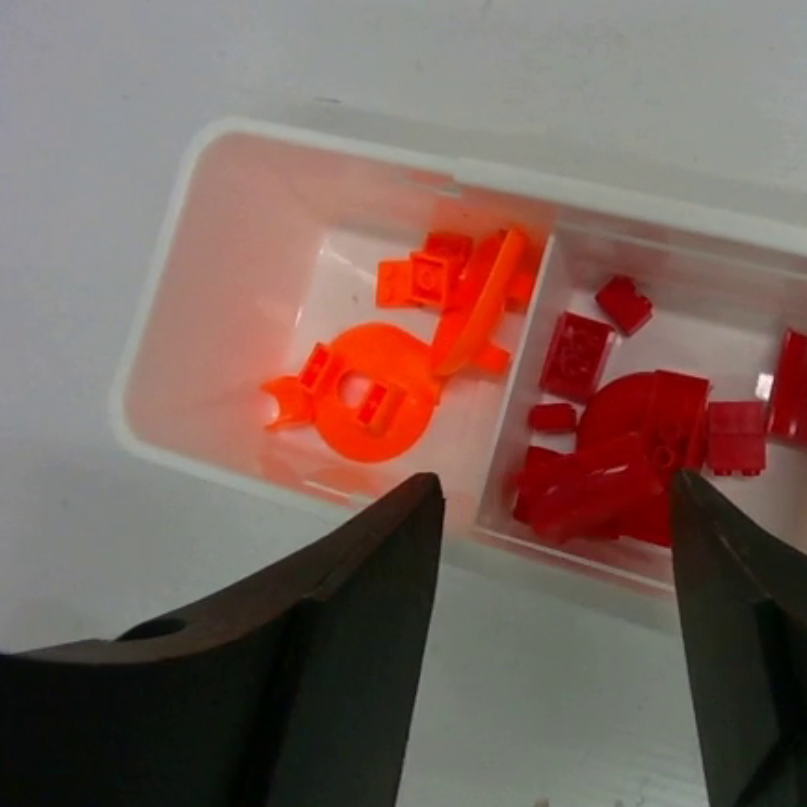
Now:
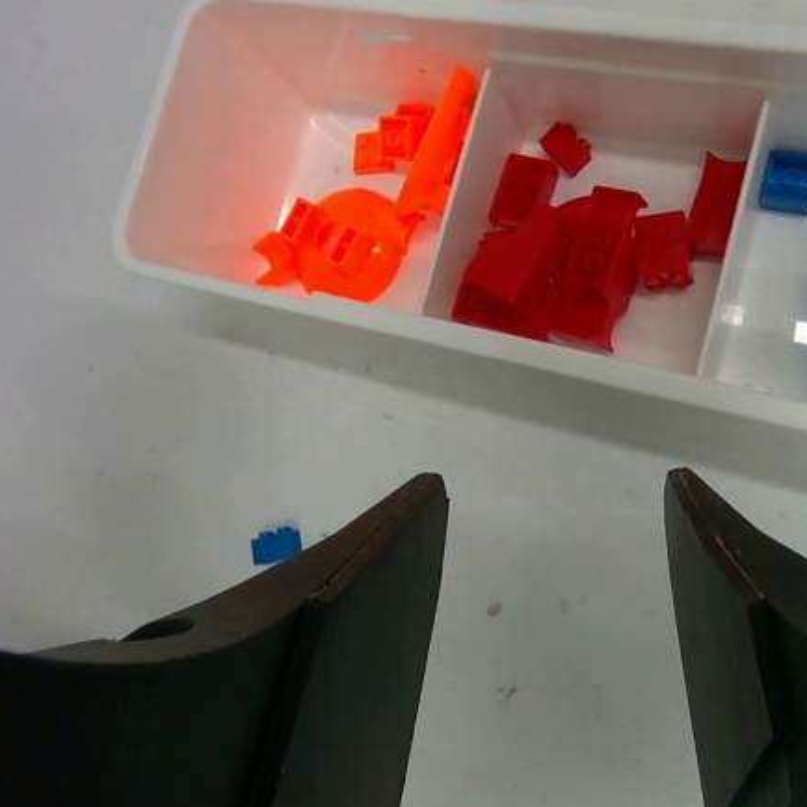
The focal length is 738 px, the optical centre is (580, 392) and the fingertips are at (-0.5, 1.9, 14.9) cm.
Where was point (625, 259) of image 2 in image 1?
[696, 450]
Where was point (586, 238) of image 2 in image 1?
[654, 429]
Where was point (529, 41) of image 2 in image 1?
[602, 221]
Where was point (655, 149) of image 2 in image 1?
[725, 313]
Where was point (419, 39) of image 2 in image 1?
[471, 197]
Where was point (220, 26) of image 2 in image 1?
[232, 160]
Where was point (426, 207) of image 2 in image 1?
[470, 367]
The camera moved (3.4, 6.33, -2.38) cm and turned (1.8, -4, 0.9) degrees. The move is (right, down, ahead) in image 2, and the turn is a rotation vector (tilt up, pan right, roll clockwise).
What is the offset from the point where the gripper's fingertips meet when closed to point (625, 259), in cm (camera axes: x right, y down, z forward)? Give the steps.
In image 1: (696, 450)
Lens distortion: small
Without the rotation = (696, 450) rotated by (-1.8, 4, -0.9) degrees = (751, 472)
Parallax in y = 472 − 259 = 213 px
Pixels from centre = 472 − 392 = 80 px
Depth = (focal length × move down − pixels from centre × move ahead) ÷ parallax = (738 × 6.33 − 80 × (-2.38)) ÷ 213 = (4671.54 − (-190.4)) ÷ 213 = 4861.94 ÷ 213 = 22.8 cm
Right of the camera = (x − centre x) × depth ÷ focal length = (625 − 580) × 22.8 ÷ 738 = 1.4 cm
Down from the camera = (y − centre y) × depth ÷ focal length = (259 − 392) × 22.8 ÷ 738 = -4.1 cm
Offset = (right, down, depth) − fingertips = (1.4, -4.1, 22.8) − (-0.5, 1.9, 14.9) = (1.9, -6.0, 7.9) cm
Is that point where the fingertips would close? no
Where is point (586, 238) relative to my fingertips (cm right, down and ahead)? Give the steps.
In image 1: (654, 429)
Lens distortion: small
Without the rotation = (654, 429) rotated by (-1.8, 4, -0.9) degrees = (707, 451)
Parallax in y = 451 − 238 = 213 px
Pixels from centre = 451 − 392 = 59 px
Depth = (focal length × move down − pixels from centre × move ahead) ÷ parallax = (738 × 6.33 − 59 × (-2.38)) ÷ 213 = (4671.54 − (-140.42)) ÷ 213 = 4811.96 ÷ 213 = 22.6 cm
Right of the camera = (x − centre x) × depth ÷ focal length = (586 − 580) × 22.6 ÷ 738 = 0.2 cm
Down from the camera = (y − centre y) × depth ÷ focal length = (238 − 392) × 22.6 ÷ 738 = -4.7 cm
Offset = (right, down, depth) − fingertips = (0.2, -4.7, 22.6) − (-0.5, 1.9, 14.9) = (0.7, -6.6, 7.7) cm
Is that point where the fingertips would close? no
